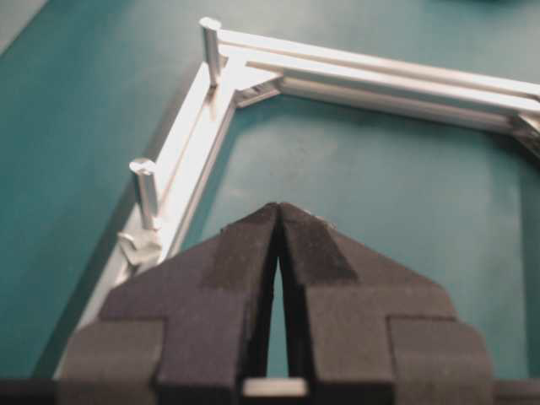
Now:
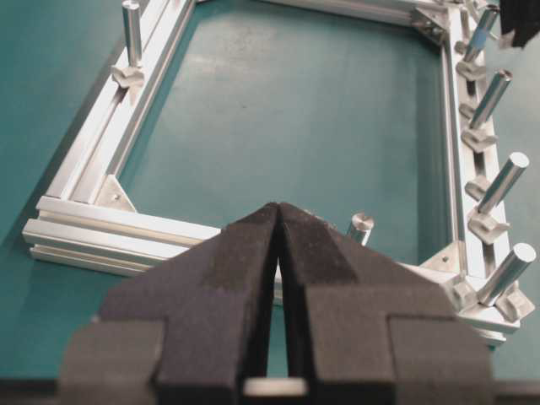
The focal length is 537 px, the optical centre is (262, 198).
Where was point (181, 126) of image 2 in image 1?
hidden
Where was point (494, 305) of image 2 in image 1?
out of view
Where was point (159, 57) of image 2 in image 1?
[184, 207]
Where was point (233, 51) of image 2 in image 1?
[280, 178]
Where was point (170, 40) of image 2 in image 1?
[201, 172]
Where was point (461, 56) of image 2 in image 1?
out of view
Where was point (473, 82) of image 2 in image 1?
out of view
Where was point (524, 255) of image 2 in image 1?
out of view
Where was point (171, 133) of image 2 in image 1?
hidden
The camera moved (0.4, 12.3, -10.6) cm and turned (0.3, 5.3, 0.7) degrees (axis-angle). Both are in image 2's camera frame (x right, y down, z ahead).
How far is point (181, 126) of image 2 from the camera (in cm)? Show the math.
Match in image 1: hidden, so can't triangulate
Depth by eye ≈ 42.7 cm
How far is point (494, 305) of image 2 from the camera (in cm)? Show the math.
Match in image 1: out of view, so can't triangulate
Depth by eye ≈ 31.9 cm
